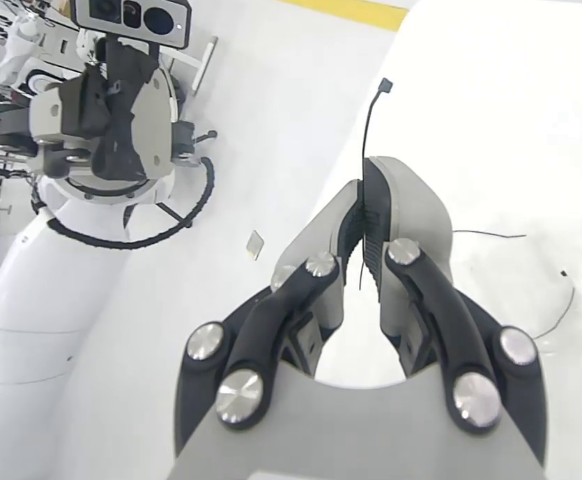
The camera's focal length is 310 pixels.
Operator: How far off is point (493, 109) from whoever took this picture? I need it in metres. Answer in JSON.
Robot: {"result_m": 0.289}
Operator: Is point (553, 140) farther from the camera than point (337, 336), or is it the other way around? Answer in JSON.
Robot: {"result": "point (337, 336)"}
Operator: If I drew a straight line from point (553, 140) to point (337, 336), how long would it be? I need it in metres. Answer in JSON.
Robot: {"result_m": 0.368}
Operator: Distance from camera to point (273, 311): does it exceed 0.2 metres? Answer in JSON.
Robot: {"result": false}
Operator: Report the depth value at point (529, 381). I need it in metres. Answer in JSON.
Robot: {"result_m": 0.063}
